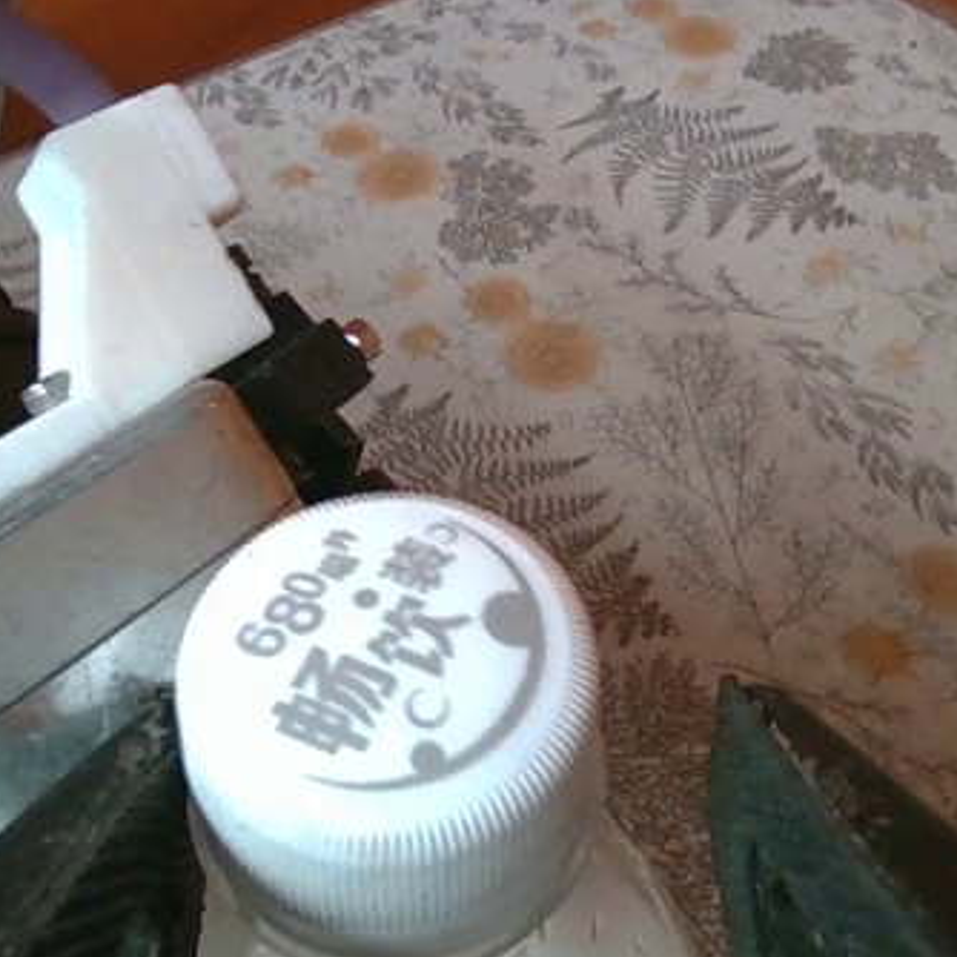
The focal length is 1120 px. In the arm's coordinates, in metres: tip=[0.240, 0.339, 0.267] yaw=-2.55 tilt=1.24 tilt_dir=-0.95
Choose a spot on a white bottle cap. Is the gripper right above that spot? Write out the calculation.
White bottle cap: at (388, 706)
Where the gripper would land: (463, 745)
Offset right in the image ≈ -0.003 m
Offset up in the image ≈ -0.009 m (measured in the arm's xy plane; from this camera angle, the point appears above the landing spot)
Image right, in the arm's axes = (cos(yaw), sin(yaw)) = (cos(-2.55), sin(-2.55)) = (-0.830, -0.558)
Image up, in the arm's axes = (-sin(yaw), cos(yaw)) = (0.558, -0.830)
Move = offset right × image right + offset up × image up = -0.003 × (-0.830, -0.558) + (-0.009) × (0.558, -0.830) = (-0.003, 0.009) m
Target = tip + move = (0.240, 0.339) + (-0.003, 0.009) = (0.237, 0.348) m
Length of the move = √((-0.003)² + 0.009²) = 0.009 m
Lined up (within 0.02 m)? 0.009 < 0.02, so yes
